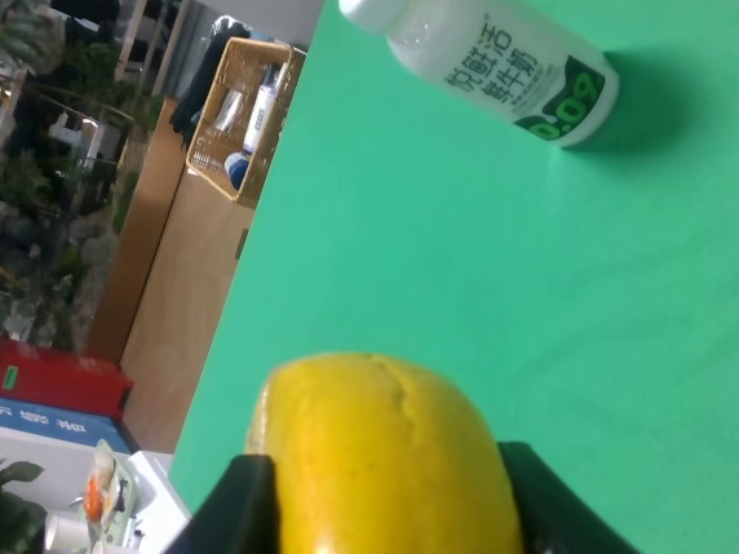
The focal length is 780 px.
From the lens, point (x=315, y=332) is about 60 centimeters away.
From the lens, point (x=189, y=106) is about 165 centimeters away.
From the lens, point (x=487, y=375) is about 43 centimeters away.
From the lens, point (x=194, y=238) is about 315 centimeters away.
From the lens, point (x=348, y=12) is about 36 centimeters away.
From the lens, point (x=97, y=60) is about 373 centimeters away.
